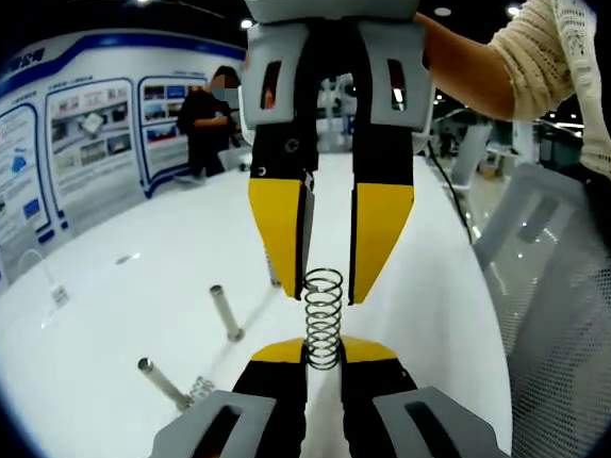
Question: Which is farther out, point 399,301 or point 488,176? Reply in plain English.
Answer: Point 488,176, it's more distant.

Question: Figure out whether point 194,238 or point 365,355 is nearer the camera. Reply in plain English.
Answer: Point 365,355 is closest.

Question: Tell me the distance from the camera to point 177,107. Give it in cm. Reply in plain English.
Answer: Point 177,107 sits about 184.6 cm away.

Question: What's the z-distance of point 480,132 from the camera? Give it in cm. Reply in plain English.
Answer: It's about 82.7 cm away.

Question: Estimate how far from the lens point 343,326 is. Give it in cm. Reply in plain English.
Answer: About 19.0 cm.

Question: How long would a straight line from point 488,176 to point 177,107 be? Give it in cm. Reply in plain English.
Answer: roughly 579.3 cm

Question: What is the distance between point 480,132 and point 365,355, measured point to point? Give it in cm. Reply in plain English.
Answer: Somewhere around 127.4 cm.

